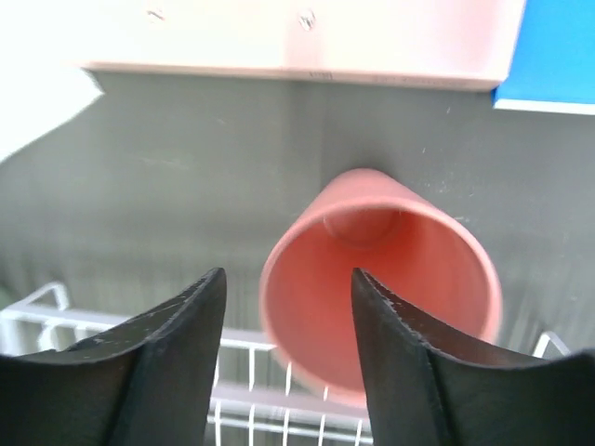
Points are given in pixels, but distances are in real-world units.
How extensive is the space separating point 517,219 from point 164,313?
0.777 feet

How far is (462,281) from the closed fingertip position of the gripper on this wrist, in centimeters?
7.3

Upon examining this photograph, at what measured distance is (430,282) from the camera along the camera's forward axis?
184 mm

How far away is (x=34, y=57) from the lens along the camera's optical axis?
223 millimetres

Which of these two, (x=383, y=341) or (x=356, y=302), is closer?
(x=383, y=341)

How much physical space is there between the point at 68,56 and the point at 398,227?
23.5 cm

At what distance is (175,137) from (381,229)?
158mm

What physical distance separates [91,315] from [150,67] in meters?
0.175

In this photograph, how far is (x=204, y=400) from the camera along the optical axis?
0.113 m

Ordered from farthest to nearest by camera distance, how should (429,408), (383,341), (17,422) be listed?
(383,341) > (429,408) > (17,422)

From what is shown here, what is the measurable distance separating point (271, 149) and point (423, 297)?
0.137m

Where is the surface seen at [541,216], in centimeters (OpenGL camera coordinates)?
(16.3, 0.7, -24.0)

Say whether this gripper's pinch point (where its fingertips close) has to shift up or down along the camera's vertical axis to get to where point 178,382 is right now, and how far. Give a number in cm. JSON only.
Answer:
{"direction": "down", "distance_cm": 1.8}

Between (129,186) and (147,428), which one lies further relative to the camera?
(129,186)

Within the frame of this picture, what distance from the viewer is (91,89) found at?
24.9 centimetres

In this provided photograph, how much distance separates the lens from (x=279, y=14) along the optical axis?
19.8 centimetres

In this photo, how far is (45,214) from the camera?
28.8 cm

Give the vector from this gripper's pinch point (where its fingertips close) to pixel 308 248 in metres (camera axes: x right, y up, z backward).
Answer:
(0.010, 0.007, -0.062)

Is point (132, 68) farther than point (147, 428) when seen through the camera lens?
Yes

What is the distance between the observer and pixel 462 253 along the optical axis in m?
0.147

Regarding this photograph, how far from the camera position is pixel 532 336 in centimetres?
26.8

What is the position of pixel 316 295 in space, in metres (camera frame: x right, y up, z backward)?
(0.010, -0.036, -0.188)

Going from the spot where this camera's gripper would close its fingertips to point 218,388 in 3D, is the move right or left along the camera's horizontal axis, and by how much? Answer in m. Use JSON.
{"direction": "left", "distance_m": 0.039}

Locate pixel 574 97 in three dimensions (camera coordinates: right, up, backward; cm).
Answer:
(15.4, 7.2, -20.0)

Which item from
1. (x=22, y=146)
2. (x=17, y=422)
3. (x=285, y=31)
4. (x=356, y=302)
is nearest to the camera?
(x=17, y=422)

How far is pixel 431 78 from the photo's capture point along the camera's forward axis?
20.0 centimetres

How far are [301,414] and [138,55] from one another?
8.78 inches
